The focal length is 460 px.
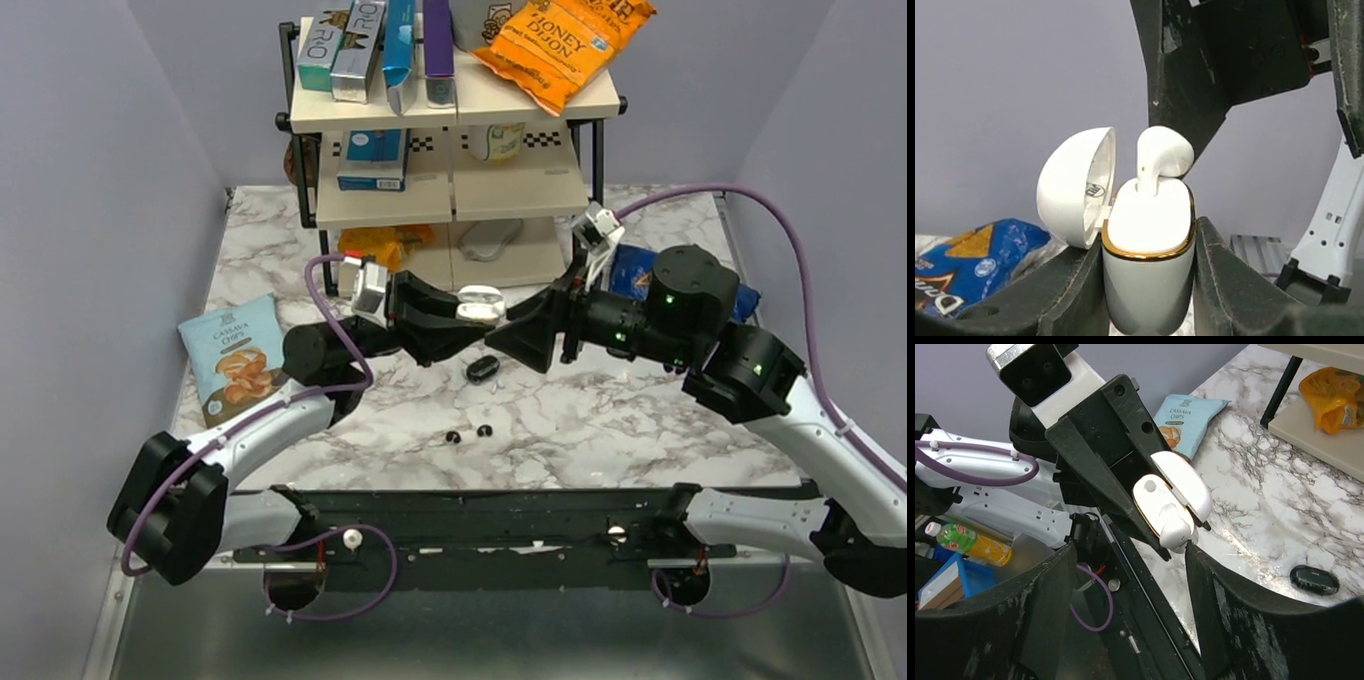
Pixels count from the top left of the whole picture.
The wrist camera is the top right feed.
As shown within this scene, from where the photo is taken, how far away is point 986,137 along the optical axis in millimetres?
790

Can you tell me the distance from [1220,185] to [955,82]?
468mm

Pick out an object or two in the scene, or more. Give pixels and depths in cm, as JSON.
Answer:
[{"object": "white charging case", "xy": [1146, 260], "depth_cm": 10.1}]

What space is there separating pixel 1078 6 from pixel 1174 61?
0.568m

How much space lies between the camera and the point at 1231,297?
8.1cm

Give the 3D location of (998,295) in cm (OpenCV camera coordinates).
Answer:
(-2.6, 2.4, 8.7)

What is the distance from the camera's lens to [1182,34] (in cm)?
18.5

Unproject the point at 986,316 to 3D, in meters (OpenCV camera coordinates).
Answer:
(-0.024, 0.024, 0.074)

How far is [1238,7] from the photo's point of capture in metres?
0.195

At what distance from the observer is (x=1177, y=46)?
179 millimetres

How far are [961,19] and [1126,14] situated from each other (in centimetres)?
25.2

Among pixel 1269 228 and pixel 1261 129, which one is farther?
pixel 1269 228

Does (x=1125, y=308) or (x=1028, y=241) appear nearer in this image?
(x=1125, y=308)

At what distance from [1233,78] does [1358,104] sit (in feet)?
0.331

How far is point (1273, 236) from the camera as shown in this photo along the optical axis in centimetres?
83.2

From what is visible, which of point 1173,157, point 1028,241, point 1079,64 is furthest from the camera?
point 1079,64

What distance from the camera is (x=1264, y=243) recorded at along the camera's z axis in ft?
2.697

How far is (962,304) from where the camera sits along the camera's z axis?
609 mm
